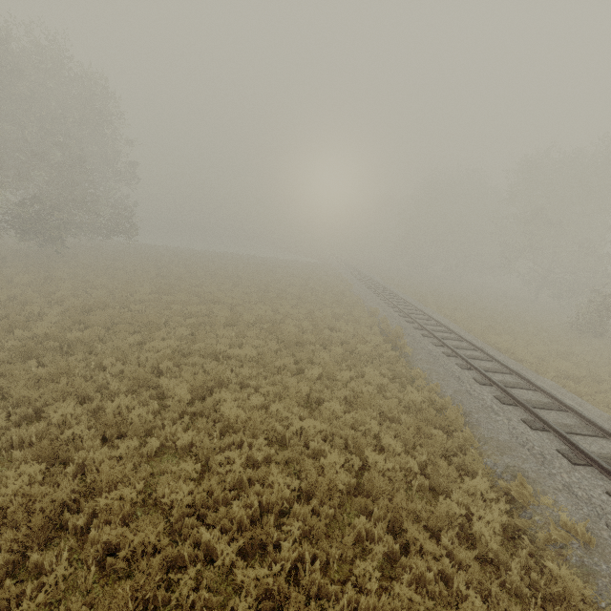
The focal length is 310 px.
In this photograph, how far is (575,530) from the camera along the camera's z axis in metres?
5.15

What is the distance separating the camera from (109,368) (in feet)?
27.6

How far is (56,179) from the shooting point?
79.9ft

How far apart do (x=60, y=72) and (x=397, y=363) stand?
31952 millimetres

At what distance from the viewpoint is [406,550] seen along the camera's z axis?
5.08m

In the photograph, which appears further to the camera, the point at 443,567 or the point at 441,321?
the point at 441,321

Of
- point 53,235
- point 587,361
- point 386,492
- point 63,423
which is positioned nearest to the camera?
point 386,492

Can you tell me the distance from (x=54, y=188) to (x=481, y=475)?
1238 inches

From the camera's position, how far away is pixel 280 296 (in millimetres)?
21156

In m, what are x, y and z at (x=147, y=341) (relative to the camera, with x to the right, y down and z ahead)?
(-5.87, 1.33, 11.34)

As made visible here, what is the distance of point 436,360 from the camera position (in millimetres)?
12445

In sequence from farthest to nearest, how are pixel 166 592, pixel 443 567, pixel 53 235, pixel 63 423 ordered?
1. pixel 53 235
2. pixel 63 423
3. pixel 443 567
4. pixel 166 592

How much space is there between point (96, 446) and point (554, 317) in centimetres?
3363

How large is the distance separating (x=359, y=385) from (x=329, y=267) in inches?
1326

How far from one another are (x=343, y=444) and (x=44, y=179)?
27709 mm

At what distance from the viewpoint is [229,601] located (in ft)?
12.8

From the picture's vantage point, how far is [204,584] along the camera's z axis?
4.03 metres

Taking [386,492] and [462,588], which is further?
[386,492]

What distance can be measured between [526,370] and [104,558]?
1466cm

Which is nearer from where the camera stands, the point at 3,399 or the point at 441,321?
the point at 3,399

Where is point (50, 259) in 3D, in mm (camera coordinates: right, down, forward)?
(-19710, -3574, 23578)

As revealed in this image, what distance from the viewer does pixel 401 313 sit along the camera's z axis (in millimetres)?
19672

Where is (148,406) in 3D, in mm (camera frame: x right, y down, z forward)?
(-3799, 2437, 7391)
